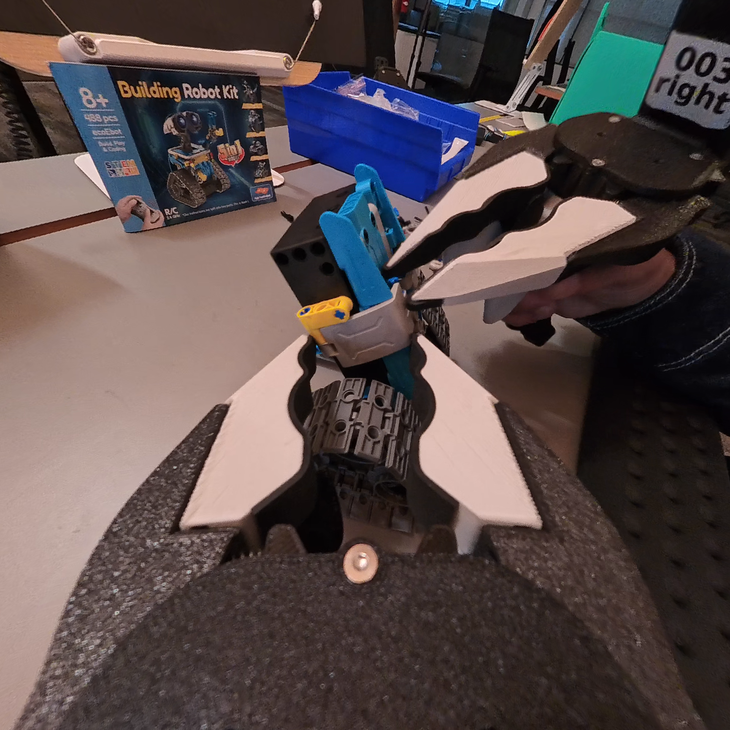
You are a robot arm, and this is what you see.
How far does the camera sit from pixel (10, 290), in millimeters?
245 mm.
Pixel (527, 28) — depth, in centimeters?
Depth: 254.4 cm.
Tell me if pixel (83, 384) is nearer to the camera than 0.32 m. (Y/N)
Y
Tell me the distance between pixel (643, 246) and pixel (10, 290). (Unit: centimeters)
I get 41.5 cm.
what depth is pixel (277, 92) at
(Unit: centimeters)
Pixel (277, 92) sits about 304.6 cm away.
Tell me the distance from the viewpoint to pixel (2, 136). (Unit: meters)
Estimated at 1.783 m.
